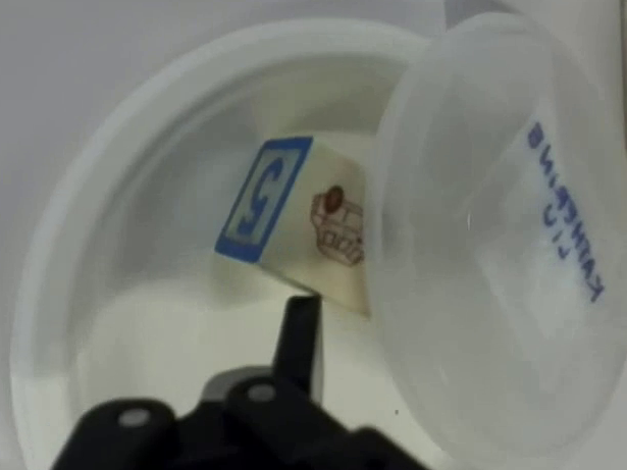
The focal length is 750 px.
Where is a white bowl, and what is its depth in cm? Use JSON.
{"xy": [39, 314], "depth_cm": 15.1}
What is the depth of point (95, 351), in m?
0.160
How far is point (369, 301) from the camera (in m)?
0.162
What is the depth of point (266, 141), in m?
0.174
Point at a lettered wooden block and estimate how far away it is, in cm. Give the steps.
Position in the image: (300, 211)
Edge pixels: (288, 284), (342, 154)
Apparent span = sqrt((342 - 288)^2 + (284 - 154)^2) = 141 px
True span ≈ 3.0 cm
Depth = focal length * true span / apparent span = 750 * 3.0 / 141 = 16.0 cm
